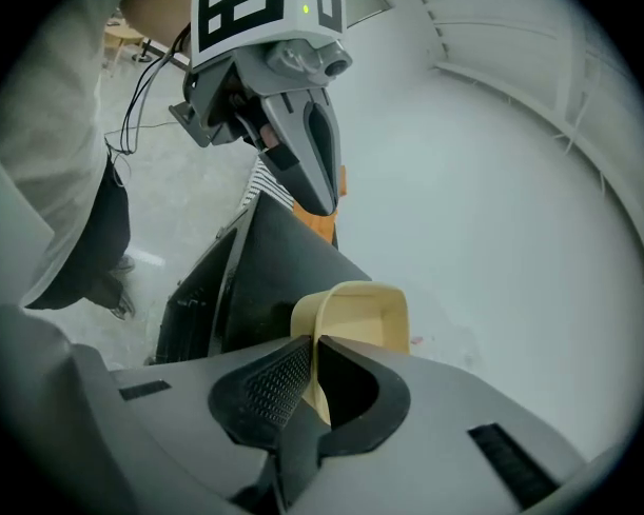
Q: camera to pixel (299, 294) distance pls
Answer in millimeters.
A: 150 mm.
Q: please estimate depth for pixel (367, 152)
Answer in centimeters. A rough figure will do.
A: 125 cm.
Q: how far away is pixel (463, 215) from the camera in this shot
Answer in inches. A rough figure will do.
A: 27 in.
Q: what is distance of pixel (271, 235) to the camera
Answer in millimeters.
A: 157 mm.
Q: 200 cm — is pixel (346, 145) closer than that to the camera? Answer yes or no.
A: Yes.
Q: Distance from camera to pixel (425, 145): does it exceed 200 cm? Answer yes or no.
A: No.
